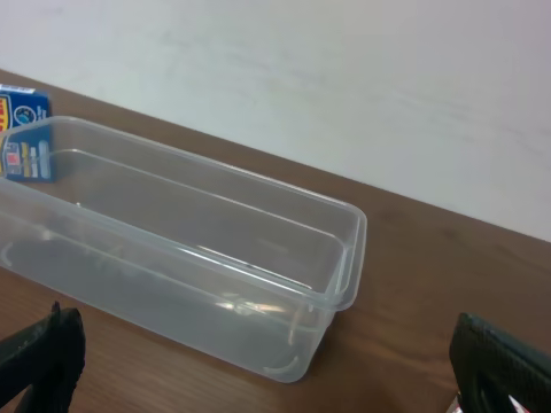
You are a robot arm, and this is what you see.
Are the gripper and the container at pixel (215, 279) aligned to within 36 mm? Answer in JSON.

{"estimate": false}

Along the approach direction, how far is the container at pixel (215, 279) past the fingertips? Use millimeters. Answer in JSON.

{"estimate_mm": 125}

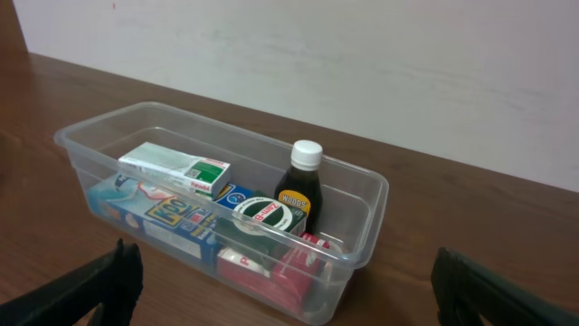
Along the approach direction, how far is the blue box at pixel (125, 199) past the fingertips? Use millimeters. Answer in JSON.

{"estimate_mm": 195}

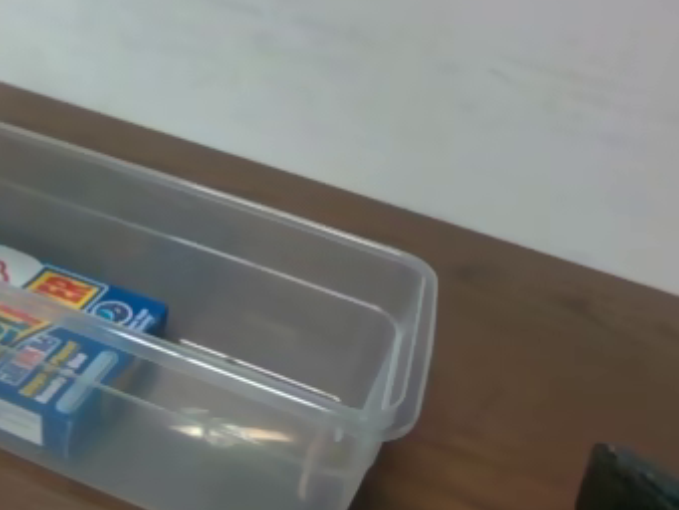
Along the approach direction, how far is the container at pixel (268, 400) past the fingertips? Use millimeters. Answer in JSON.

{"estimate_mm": 112}

